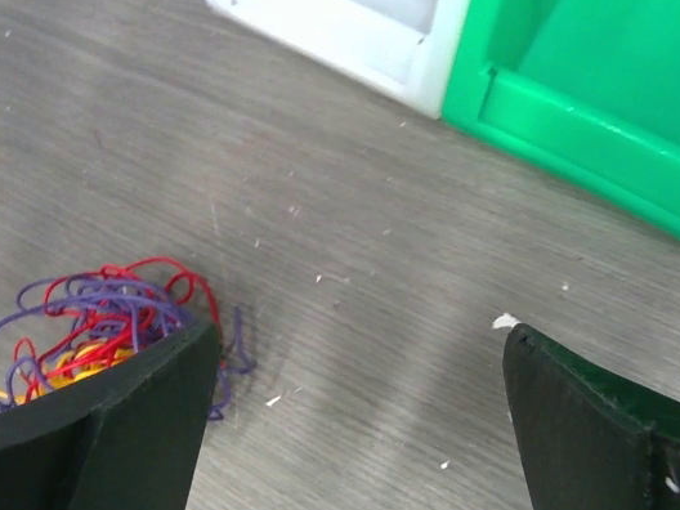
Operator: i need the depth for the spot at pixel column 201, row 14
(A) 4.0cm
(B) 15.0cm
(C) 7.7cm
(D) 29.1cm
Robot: D
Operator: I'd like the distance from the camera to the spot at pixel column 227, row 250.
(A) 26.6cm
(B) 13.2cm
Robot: A
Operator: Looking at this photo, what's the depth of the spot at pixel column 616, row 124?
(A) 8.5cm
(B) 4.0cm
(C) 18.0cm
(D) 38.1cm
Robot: C
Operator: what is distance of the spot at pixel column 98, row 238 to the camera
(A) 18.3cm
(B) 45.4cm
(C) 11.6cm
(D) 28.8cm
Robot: D
